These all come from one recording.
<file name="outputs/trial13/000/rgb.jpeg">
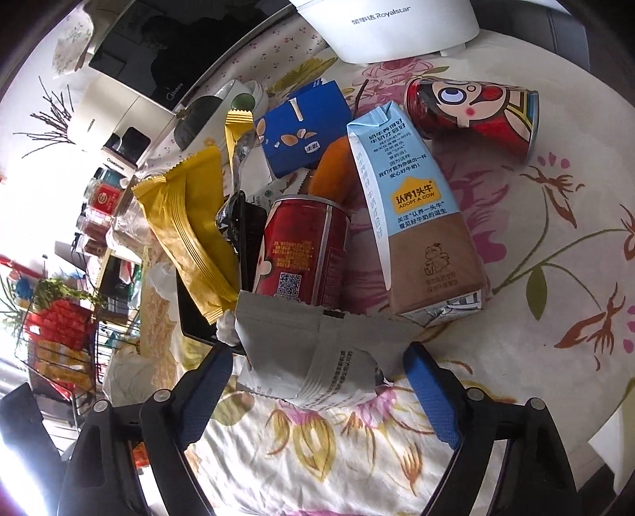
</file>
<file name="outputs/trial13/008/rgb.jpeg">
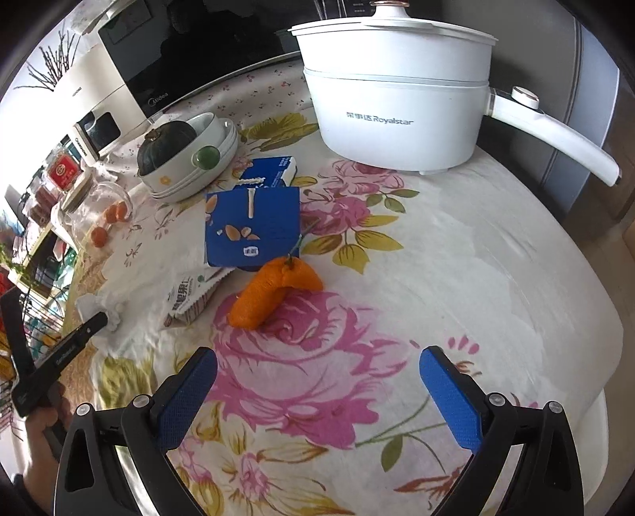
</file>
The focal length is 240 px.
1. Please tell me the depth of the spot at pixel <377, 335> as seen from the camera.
17.1 centimeters.
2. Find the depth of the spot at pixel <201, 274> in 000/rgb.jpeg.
15.4 centimeters.
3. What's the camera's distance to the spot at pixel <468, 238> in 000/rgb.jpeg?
7.1 centimeters.
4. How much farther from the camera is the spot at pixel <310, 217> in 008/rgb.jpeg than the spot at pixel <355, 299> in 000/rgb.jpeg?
9.4 centimeters.
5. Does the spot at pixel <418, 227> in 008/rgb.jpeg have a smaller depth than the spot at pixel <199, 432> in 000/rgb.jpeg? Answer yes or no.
No.
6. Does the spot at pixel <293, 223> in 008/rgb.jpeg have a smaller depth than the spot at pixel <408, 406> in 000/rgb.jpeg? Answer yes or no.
No.
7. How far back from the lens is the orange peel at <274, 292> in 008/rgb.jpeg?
17.6 centimeters.
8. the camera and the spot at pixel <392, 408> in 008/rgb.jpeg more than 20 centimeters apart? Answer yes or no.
No.
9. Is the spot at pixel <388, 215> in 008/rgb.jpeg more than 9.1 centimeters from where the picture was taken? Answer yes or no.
Yes.
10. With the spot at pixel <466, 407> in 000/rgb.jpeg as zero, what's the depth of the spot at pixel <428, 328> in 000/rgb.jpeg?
5.2 centimeters.
